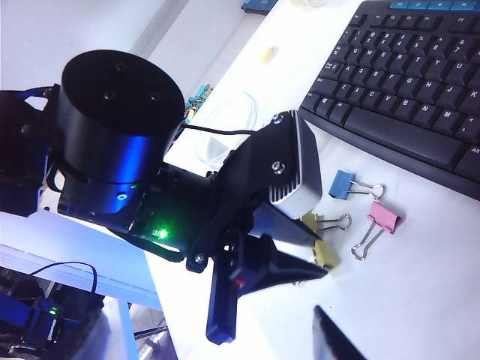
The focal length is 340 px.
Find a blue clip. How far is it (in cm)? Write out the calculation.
Location: (343, 180)
Edges: (333, 182), (381, 196)
Span in pixels = √((381 - 333)² + (196 - 182)²) = 50 px
Actual span ≈ 4.5 cm
Distance from the camera = focal length · actual span / span in pixels = 340 · 4.5 / 50 = 30.6 cm
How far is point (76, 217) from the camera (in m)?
0.219
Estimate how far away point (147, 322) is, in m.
1.784
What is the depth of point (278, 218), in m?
0.275
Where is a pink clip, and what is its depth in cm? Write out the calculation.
Location: (380, 217)
Edges: (358, 259), (389, 210)
Span in pixels = √((389 - 358)² + (259 - 210)²) = 58 px
Actual span ≈ 4.7 cm
Distance from the camera = focal length · actual span / span in pixels = 340 · 4.7 / 58 = 27.6 cm
